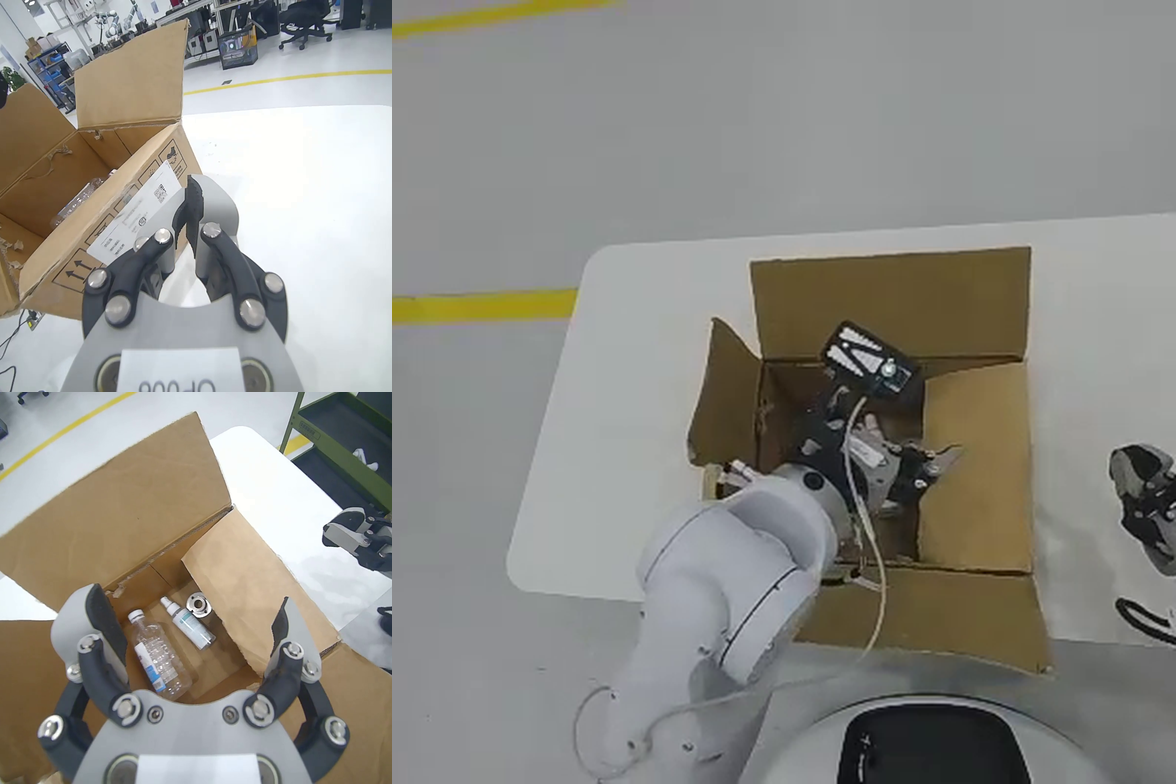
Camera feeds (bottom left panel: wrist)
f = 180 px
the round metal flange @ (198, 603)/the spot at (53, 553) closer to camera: The spot at (53, 553)
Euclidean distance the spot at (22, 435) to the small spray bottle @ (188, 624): 102.2 in
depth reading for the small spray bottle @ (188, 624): 14.0 in
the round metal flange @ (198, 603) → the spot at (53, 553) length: 10.6 in
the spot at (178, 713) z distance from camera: 2.3 in
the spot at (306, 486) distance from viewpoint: 17.6 in
